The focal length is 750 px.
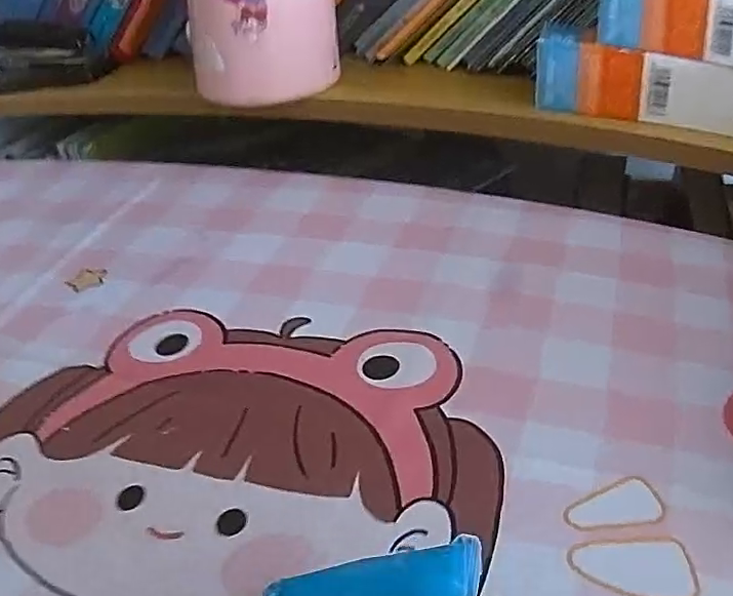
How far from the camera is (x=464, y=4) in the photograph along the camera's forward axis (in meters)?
0.440

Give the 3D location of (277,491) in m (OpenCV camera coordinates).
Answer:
(-0.028, 0.060, 0.233)

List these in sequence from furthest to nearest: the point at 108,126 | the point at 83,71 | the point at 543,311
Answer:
the point at 108,126, the point at 83,71, the point at 543,311

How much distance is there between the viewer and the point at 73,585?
0.203 meters

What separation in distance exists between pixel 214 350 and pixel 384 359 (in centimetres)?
6.8

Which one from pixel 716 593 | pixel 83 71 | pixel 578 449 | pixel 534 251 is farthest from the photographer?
pixel 83 71

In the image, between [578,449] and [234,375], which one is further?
[234,375]

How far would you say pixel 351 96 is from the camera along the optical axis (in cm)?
43.1

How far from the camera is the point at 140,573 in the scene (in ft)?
0.678

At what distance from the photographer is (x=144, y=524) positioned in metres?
0.223

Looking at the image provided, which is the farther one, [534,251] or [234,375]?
[534,251]

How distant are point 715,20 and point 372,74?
20.7cm

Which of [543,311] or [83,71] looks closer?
[543,311]

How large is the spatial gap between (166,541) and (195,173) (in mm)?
276

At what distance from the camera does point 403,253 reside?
0.353 metres

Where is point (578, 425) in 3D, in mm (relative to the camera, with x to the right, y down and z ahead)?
(72, 42, 251)

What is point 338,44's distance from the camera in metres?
0.482

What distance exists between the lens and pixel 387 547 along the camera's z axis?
212mm

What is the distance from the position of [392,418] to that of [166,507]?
0.081m

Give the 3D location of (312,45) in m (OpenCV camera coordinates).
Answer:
(-0.030, -0.144, 0.418)

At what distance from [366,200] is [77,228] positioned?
0.158 m

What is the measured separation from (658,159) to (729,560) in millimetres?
245

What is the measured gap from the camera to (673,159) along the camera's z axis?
382mm
